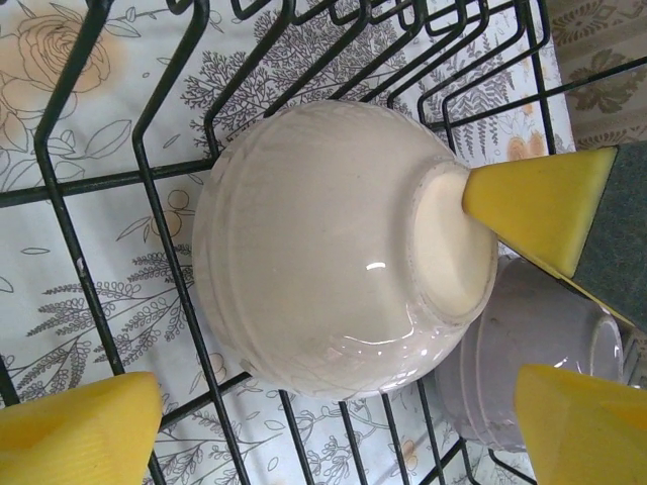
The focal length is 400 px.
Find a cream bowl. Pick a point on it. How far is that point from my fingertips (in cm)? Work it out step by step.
Where the fingertips would meet: at (334, 387), depth: about 9.4 cm
Cream bowl: at (324, 252), depth: about 10.7 cm
Forward = object depth - fingertip depth = 10.7 - 9.4 = 1.3 cm
Right of the fingertips: about -0.3 cm
Down from the fingertips: about -3.2 cm
Total distance = sqrt(forward^2 + right^2 + down^2) = sqrt(1.3^2 + (-0.3)^2 + (-3.2)^2) = 3.5 cm
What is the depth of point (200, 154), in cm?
16.4
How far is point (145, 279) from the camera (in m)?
0.15
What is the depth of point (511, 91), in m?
0.34
